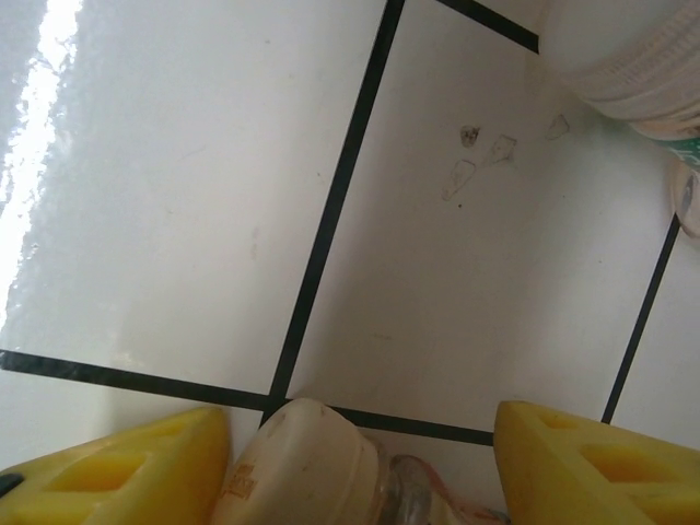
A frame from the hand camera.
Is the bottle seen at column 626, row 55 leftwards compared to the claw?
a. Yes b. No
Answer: b
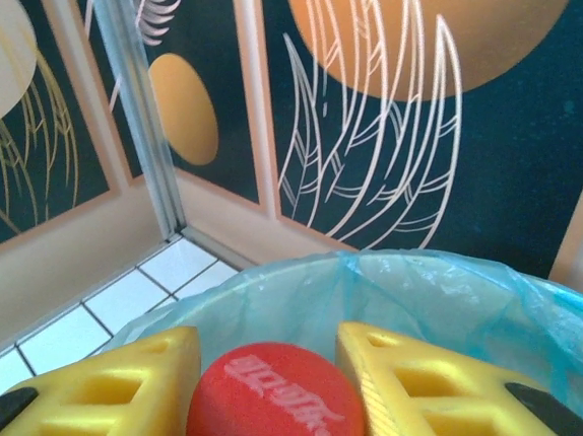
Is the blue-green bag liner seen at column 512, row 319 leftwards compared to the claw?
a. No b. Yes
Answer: a
